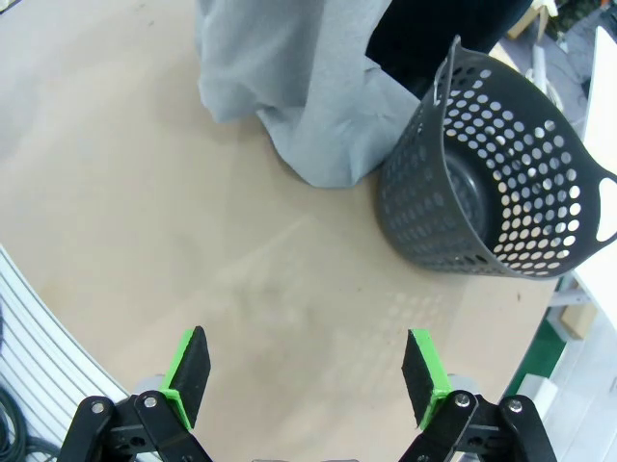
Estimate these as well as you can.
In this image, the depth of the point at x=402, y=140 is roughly 37 centimeters.
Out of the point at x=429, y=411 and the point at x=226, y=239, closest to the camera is the point at x=429, y=411.
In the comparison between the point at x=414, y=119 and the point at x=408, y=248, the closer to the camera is the point at x=414, y=119.
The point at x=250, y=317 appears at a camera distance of 41 centimeters.
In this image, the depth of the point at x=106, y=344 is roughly 37 centimeters.
